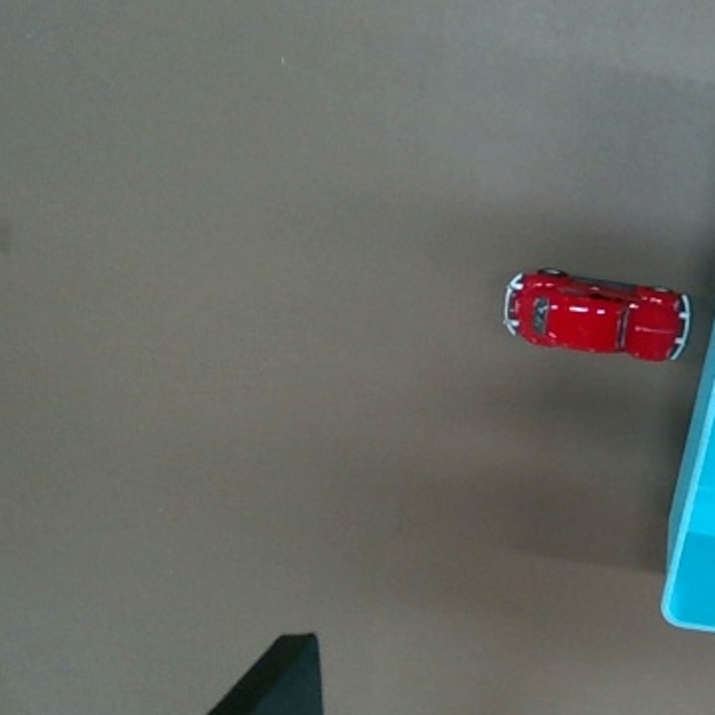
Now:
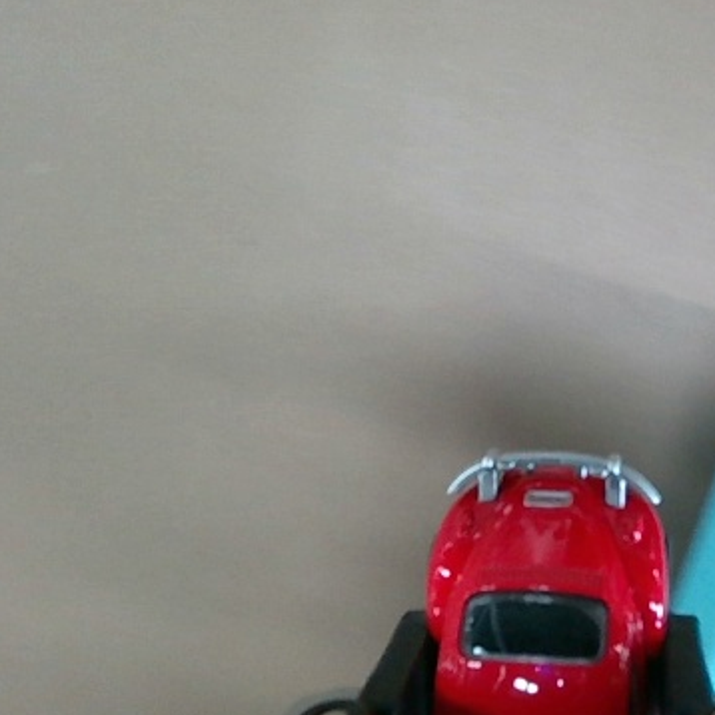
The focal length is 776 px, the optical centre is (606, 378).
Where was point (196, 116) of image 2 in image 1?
[375, 8]
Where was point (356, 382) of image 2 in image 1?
[502, 168]
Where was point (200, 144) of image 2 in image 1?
[381, 26]
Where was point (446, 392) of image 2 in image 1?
[559, 166]
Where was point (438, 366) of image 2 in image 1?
[552, 150]
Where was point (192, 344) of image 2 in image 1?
[398, 159]
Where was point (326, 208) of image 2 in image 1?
[466, 56]
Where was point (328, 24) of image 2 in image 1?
out of view
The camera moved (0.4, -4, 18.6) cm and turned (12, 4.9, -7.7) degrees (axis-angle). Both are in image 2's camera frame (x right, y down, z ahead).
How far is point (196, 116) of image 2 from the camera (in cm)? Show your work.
In image 1: (375, 8)
Lens distortion: small
With the camera's turn undone = (375, 8) rotated by (-12, -4.9, 7.7) degrees = (361, 155)
Shift in x = 361 - 196 = 165 px
Pixels from centre = 361 - 606 = -245 px
Depth = (focal length * move right - pixels from centre * move ahead) / shift = (776 * 0.4 - (-245) * 18.6) / 165 = (310.4 - (-4557)) / 165 = 4867.4 / 165 = 29.5 cm
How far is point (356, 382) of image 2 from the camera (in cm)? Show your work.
In image 1: (502, 168)
Lens distortion: small
With the camera's turn undone = (502, 168) rotated by (-12, -4.9, 7.7) degrees = (456, 317)
Shift in x = 456 - 356 = 100 px
Pixels from centre = 456 - 606 = -150 px
Depth = (focal length * move right - pixels from centre * move ahead) / shift = (776 * 0.4 - (-150) * 18.6) / 100 = (310.4 - (-2790)) / 100 = 3100.4 / 100 = 31.0 cm
